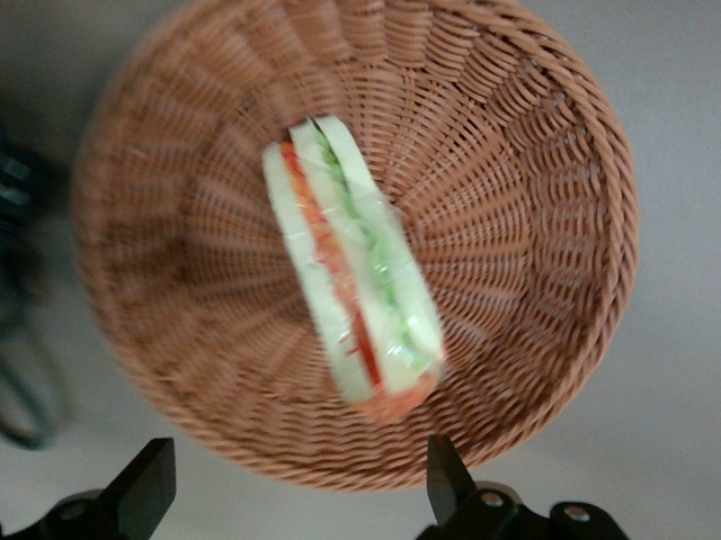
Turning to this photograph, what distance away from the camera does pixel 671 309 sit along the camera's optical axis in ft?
0.950

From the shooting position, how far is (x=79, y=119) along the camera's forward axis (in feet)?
0.813

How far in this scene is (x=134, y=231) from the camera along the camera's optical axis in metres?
0.234

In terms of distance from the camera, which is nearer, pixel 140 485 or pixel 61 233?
pixel 140 485

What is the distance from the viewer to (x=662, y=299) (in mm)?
287

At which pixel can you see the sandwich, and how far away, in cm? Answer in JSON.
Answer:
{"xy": [355, 270], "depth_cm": 18.4}

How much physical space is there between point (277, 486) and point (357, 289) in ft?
0.745

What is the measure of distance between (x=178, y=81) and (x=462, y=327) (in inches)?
8.27

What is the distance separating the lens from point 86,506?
101 millimetres

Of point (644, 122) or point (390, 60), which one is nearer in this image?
point (390, 60)

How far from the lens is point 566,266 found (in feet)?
0.829

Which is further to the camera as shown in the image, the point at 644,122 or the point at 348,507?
the point at 348,507

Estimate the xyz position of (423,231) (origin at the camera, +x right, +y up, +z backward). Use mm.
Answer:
(35, 27, -260)

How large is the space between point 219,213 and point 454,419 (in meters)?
0.191

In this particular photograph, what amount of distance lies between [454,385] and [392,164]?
146 mm

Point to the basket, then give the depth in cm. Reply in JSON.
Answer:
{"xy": [519, 215], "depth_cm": 25.9}

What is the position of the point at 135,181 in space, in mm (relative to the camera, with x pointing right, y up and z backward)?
(-118, 49, -225)

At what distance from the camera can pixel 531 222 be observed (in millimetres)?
260

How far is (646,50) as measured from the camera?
0.786ft
